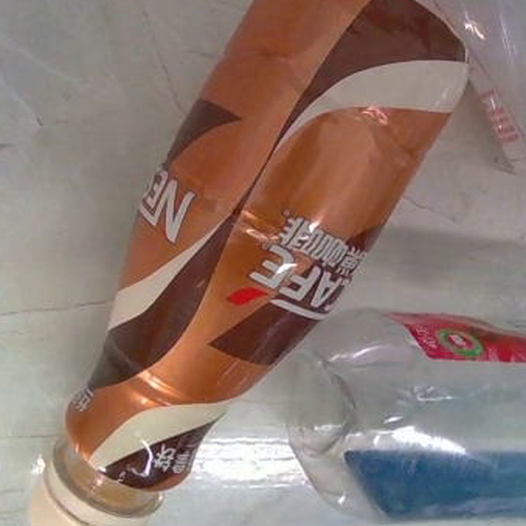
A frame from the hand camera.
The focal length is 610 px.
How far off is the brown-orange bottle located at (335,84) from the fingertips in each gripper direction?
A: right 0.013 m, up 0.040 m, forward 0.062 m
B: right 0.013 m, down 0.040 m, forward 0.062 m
A
